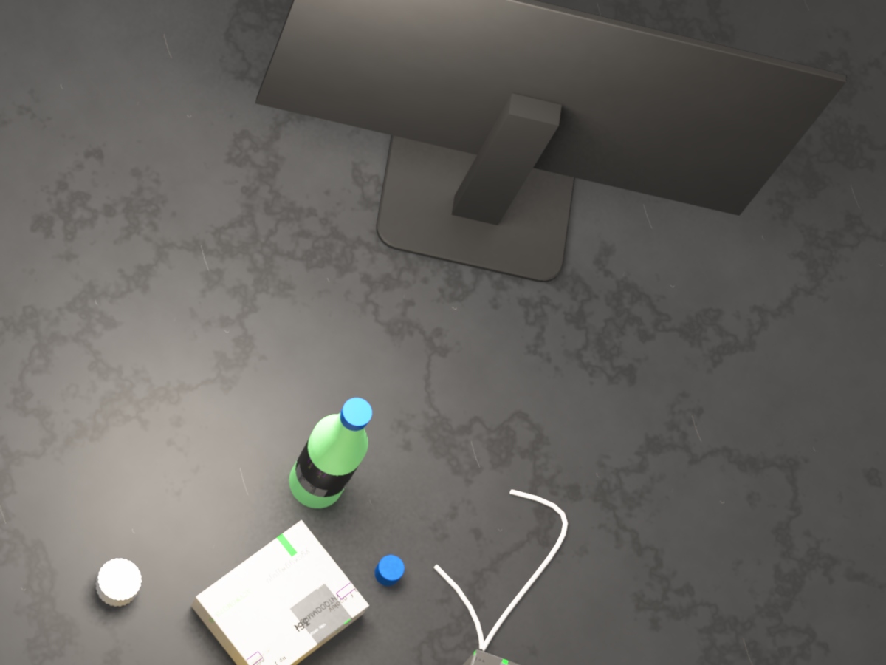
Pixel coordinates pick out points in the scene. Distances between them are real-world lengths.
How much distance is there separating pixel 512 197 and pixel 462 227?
0.287 ft

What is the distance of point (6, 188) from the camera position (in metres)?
3.186

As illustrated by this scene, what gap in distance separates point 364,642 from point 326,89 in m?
0.596

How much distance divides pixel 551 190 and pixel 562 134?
0.207 meters

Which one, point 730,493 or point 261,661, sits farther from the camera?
point 730,493

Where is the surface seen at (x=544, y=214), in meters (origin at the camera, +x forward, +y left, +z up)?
(3.313, -0.117, 0.136)

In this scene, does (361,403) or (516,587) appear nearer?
(361,403)

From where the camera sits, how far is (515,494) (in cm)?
318.7

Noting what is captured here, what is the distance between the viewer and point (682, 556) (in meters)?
3.208

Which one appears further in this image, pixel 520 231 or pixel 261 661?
pixel 520 231

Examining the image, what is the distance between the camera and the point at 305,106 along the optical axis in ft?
10.333

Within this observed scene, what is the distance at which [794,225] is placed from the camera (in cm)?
339.3

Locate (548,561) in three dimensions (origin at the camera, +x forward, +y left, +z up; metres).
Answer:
(3.166, -0.116, -0.252)

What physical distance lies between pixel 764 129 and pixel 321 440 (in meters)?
0.572

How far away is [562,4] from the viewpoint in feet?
11.256

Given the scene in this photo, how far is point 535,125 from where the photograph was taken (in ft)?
10.026

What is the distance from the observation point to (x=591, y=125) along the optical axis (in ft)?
10.159
